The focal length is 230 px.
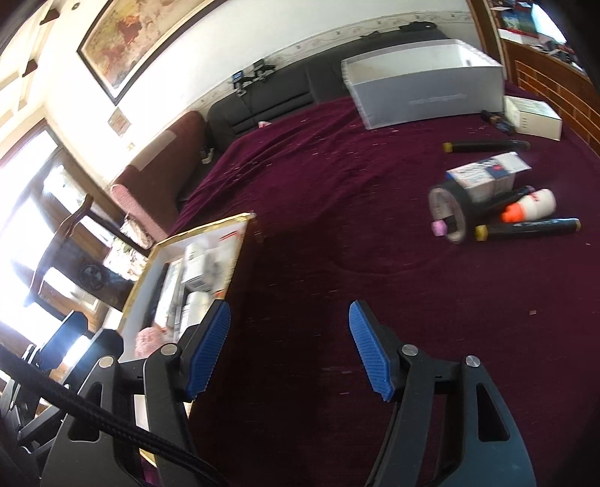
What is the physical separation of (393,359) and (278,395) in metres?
0.14

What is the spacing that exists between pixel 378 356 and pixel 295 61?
171.6 cm

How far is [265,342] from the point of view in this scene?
0.21m

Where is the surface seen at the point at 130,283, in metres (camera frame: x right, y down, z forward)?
(-0.530, 0.125, 0.639)

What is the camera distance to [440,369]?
0.06 metres

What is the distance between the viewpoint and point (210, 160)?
148.0 cm

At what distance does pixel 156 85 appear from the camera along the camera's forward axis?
4.535 feet

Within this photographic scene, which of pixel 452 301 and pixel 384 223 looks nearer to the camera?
pixel 452 301

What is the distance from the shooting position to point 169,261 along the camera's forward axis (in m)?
0.39

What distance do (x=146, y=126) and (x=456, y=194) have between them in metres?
2.46

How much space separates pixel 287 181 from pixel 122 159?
273.8cm

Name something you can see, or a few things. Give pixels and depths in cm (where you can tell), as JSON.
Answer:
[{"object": "tray", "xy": [234, 232]}, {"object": "orange-capped bottle", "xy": [533, 208]}, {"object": "pink plush toy", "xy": [148, 343], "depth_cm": 23.9}, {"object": "tape roll", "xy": [447, 212], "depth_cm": 18.5}, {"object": "blue-white box", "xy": [486, 174]}]

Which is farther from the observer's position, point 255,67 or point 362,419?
point 255,67

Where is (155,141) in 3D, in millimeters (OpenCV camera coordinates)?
(-883, -700, 1246)

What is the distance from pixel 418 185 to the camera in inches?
9.27

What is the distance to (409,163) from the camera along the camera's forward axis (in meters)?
0.26

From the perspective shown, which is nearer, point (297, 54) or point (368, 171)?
point (368, 171)

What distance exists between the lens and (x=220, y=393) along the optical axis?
0.19 meters
